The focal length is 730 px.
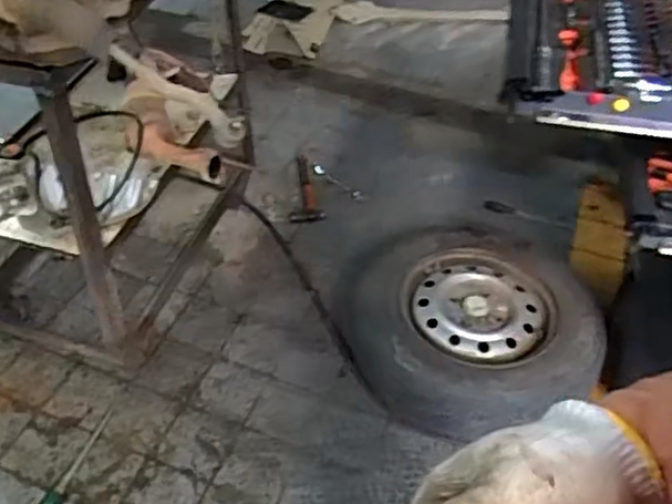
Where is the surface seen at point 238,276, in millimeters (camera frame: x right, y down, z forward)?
(-281, 69, 2076)

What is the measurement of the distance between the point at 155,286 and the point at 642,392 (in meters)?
1.756

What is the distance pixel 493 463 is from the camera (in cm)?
34.7

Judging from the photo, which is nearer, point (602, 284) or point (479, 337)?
point (479, 337)

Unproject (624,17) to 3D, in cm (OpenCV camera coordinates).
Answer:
(53.9, -44.0, 136.4)

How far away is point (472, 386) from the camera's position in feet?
5.365

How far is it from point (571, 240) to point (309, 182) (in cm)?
82.9

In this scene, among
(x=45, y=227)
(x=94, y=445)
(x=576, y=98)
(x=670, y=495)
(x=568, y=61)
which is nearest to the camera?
(x=670, y=495)

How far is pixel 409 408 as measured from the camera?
161.6cm

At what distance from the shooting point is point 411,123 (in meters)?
2.645

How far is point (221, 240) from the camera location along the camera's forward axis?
7.120 feet

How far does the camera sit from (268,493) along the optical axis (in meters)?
1.619

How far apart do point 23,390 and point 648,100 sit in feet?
4.969

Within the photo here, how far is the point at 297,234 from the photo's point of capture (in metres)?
2.201

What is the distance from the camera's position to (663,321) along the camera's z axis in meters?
1.759

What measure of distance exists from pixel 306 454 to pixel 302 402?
0.446 feet

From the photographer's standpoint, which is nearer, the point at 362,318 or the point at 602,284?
the point at 362,318

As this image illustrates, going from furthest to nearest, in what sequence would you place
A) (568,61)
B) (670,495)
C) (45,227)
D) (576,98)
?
(45,227) → (568,61) → (576,98) → (670,495)

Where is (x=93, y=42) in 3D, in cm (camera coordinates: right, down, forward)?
(-39.7, -34.2, 114.4)

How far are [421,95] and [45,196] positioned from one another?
62.76 inches

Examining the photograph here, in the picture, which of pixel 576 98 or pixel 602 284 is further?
pixel 602 284

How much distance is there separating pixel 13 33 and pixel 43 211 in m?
0.551

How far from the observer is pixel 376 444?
1702mm
